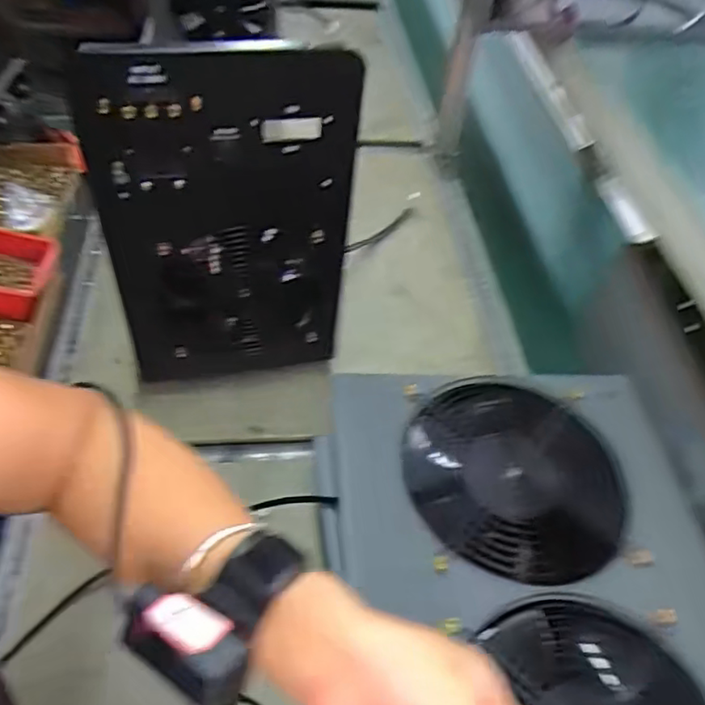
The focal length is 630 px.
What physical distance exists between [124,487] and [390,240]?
836 millimetres

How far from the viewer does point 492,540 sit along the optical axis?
19.46 inches

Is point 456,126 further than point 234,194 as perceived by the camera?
Yes

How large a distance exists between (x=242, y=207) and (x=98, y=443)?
0.375m

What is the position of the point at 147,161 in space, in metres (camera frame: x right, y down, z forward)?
(-0.192, -0.179, 0.587)

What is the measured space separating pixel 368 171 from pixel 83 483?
974 millimetres

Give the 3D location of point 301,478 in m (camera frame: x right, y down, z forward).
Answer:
(-0.066, 0.161, 0.803)

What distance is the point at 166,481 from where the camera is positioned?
0.349 m

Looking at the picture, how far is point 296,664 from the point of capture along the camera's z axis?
308 millimetres

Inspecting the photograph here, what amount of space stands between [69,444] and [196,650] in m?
0.125

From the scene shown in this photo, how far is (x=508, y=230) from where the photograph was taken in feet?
4.451

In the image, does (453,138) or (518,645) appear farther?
(453,138)

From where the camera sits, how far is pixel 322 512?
603 millimetres

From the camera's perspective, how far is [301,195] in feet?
2.130

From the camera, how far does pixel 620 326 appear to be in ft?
4.075

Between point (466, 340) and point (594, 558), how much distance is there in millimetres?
500

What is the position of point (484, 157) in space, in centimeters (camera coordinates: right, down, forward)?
(27.1, -40.0, 128.5)

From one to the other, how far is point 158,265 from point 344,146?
24.9 centimetres

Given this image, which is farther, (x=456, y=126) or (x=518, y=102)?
(x=456, y=126)

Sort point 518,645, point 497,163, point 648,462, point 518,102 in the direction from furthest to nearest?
point 497,163
point 518,102
point 648,462
point 518,645

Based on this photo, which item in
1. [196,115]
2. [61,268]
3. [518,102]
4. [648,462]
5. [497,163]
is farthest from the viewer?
[497,163]

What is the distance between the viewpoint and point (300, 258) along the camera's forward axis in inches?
28.74

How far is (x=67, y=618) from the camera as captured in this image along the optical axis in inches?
25.56
